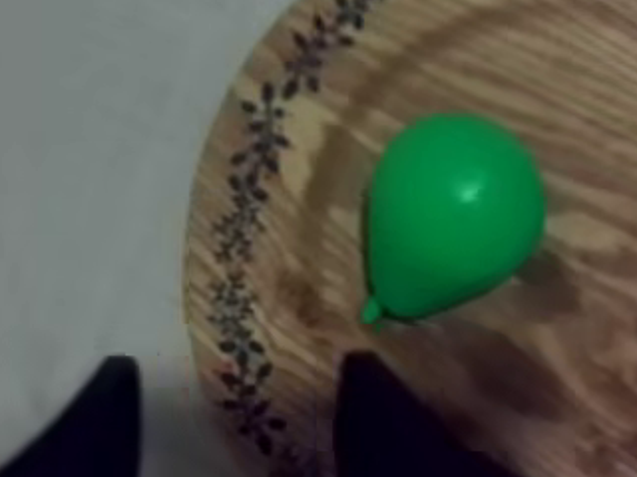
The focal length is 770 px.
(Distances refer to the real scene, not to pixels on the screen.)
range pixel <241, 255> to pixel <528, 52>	6 inches.
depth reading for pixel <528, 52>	13 inches.
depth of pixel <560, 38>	13 inches.
